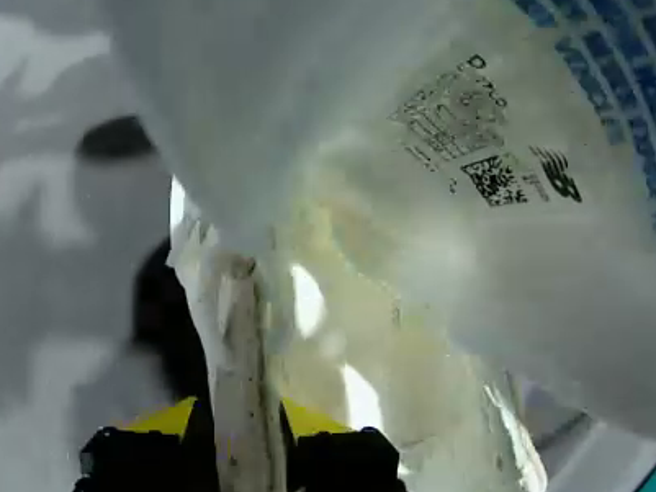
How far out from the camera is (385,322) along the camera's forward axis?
0.536 feet

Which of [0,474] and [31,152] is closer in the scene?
[0,474]

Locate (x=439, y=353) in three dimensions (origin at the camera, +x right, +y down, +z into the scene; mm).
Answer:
(61, 55, 171)

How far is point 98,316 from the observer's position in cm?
13.0

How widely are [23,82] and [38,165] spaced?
82 mm

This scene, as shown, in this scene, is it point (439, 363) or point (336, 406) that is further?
point (439, 363)

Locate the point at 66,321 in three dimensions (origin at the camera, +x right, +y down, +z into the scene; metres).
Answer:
(-0.120, 0.034, 0.124)

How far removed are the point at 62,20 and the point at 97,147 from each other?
0.485 ft

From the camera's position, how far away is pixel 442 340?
0.171 m

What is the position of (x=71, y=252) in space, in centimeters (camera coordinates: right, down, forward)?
(-12.2, 0.1, 13.3)

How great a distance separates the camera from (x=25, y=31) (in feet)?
0.510

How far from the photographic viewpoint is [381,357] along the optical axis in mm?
159

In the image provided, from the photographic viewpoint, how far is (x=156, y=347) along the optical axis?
13.5 cm

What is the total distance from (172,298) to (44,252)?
2.89 inches

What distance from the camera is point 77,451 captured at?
0.109 metres

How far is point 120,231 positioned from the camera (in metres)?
0.143

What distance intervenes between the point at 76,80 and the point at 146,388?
189 mm

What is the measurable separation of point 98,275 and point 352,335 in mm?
123

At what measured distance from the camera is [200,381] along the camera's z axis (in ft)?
0.448

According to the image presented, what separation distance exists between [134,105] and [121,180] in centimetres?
4.9

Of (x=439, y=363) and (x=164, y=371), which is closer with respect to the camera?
(x=164, y=371)
